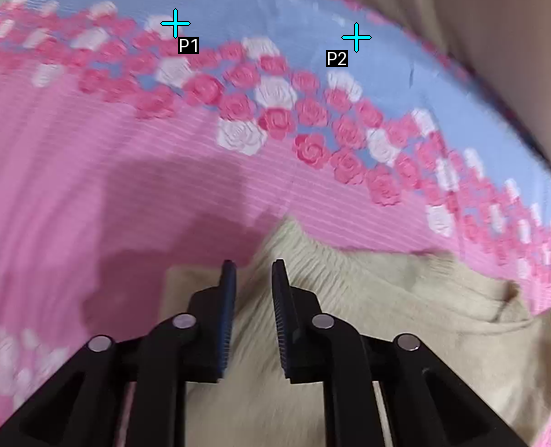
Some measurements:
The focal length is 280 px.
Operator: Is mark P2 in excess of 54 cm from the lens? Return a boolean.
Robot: false
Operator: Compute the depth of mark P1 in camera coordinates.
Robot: 20.9 cm
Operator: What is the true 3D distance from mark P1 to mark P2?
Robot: 20.9 cm
